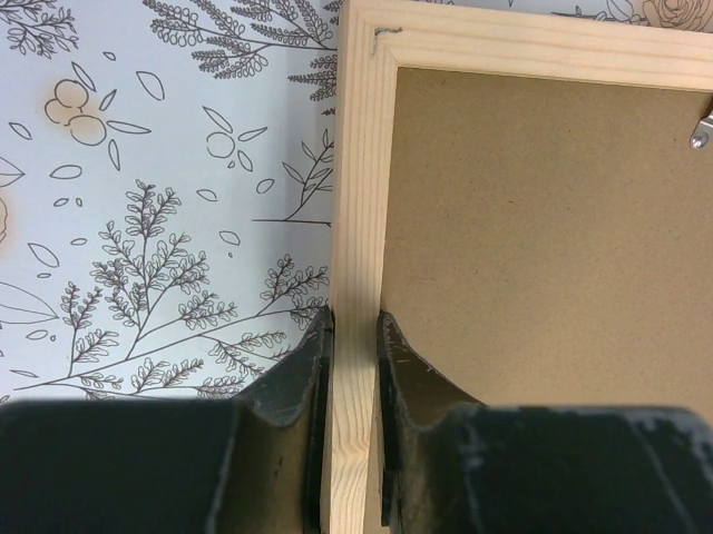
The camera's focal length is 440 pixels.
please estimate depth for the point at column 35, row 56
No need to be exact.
Depth: 12 centimetres.
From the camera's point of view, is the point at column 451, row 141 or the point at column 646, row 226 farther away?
My answer is the point at column 646, row 226.
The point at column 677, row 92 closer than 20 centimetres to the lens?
Yes.
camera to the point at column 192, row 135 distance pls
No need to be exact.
About 13 centimetres from the camera.
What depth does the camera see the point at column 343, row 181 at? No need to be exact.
Approximately 13 centimetres.
